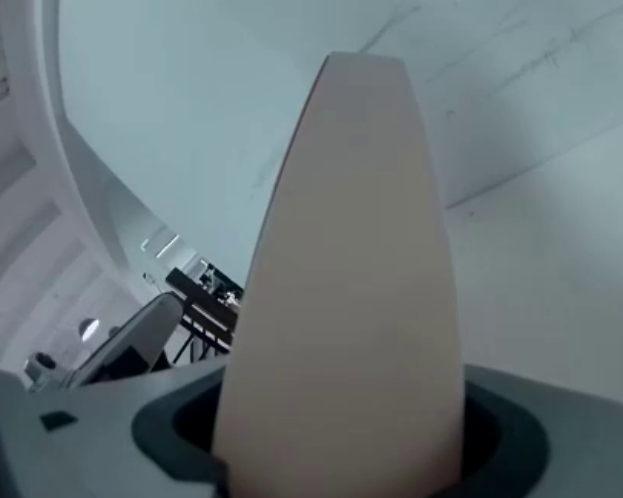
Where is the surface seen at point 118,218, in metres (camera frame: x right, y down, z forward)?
(-3.559, -0.542, 3.622)

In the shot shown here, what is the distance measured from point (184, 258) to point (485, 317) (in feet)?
18.653

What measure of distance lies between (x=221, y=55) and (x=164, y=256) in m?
5.239

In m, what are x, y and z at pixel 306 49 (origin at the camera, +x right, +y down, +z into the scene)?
(-0.013, -0.306, 0.290)

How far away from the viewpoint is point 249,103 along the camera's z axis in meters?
0.396

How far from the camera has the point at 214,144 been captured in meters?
0.512

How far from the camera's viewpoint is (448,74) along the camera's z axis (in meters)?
0.235

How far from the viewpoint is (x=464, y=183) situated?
0.333 m

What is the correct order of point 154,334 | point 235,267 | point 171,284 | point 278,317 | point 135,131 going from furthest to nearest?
point 171,284 → point 235,267 → point 135,131 → point 154,334 → point 278,317

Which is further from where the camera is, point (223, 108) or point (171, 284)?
point (171, 284)

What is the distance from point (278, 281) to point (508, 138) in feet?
1.262

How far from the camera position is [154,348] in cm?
12.9

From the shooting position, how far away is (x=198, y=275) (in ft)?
18.359

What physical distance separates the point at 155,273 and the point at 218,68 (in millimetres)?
4667

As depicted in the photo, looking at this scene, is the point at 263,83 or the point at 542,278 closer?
the point at 542,278

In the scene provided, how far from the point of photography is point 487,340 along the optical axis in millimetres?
198

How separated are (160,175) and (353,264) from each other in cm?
86.9

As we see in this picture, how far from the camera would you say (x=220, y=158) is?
53.6 cm

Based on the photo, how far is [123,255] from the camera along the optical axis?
113.25 inches

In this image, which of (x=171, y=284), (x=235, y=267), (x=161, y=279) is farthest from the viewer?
(x=161, y=279)

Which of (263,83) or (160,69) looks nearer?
(263,83)

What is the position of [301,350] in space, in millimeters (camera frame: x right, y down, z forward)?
(-3, 31, 69)

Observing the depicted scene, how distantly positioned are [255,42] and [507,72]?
0.384 m
